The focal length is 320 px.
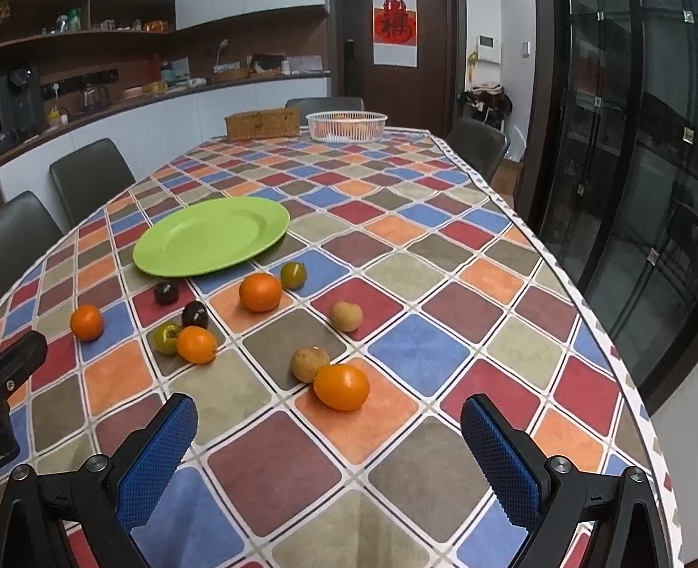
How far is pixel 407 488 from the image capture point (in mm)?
166

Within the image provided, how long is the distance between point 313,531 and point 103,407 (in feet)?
0.64

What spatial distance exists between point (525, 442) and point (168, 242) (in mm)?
457

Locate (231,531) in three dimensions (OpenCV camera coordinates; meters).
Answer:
(-0.067, 0.144, 0.136)

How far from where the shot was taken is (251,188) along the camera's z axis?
574 mm

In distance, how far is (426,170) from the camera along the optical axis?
0.68 m

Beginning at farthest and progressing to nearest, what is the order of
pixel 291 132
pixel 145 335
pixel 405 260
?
pixel 291 132 > pixel 405 260 > pixel 145 335

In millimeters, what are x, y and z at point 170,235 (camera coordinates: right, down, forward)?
(-258, -74, 412)

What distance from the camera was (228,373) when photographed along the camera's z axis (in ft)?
0.77

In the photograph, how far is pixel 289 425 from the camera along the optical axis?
20.2cm

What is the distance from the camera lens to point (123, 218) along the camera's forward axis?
1.664ft

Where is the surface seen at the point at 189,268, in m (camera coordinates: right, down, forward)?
(-0.179, -0.019, 0.327)

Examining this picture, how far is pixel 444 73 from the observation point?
2037 mm

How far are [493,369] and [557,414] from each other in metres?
0.07

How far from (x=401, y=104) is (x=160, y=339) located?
252.8cm

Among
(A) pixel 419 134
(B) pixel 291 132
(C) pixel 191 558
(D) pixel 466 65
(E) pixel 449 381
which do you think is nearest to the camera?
(C) pixel 191 558

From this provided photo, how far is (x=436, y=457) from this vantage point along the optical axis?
0.601 ft

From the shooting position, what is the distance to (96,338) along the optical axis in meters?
0.25

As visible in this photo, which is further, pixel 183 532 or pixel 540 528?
pixel 183 532

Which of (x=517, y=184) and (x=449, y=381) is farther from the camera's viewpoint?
(x=517, y=184)

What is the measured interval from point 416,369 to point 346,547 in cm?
14.6

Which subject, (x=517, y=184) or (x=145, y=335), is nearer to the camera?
(x=145, y=335)

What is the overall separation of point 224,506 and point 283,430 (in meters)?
0.07
